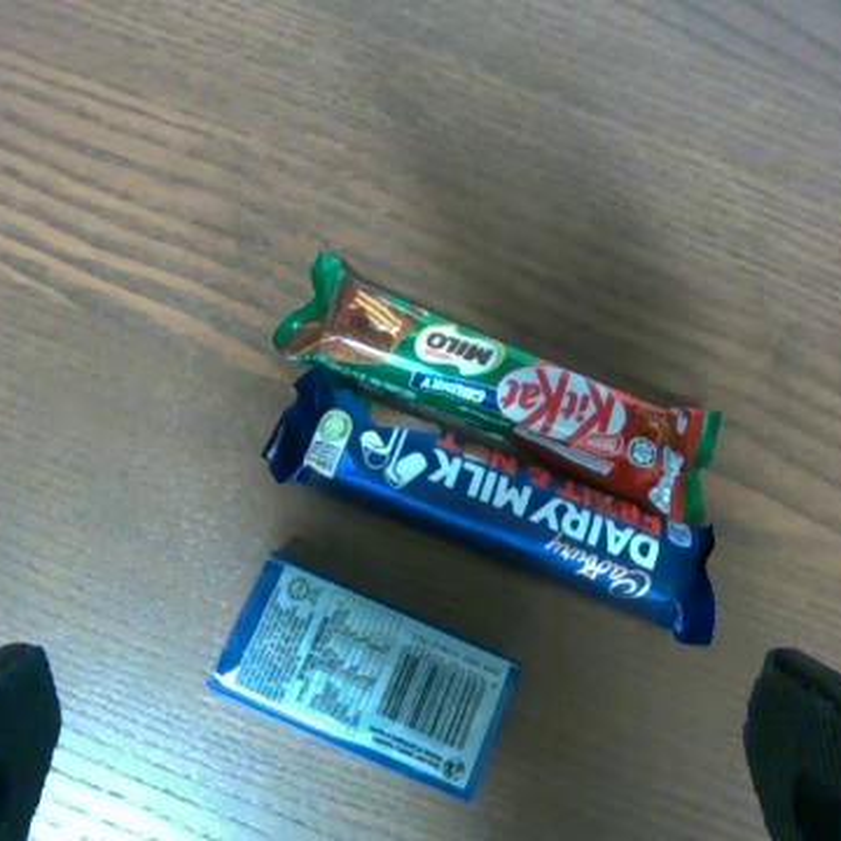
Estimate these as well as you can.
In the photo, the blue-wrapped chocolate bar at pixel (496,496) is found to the right of the gripper.
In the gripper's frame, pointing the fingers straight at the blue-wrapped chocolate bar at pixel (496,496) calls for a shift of 3 cm right and 5 cm down.
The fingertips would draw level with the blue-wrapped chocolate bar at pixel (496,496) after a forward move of 12 cm.
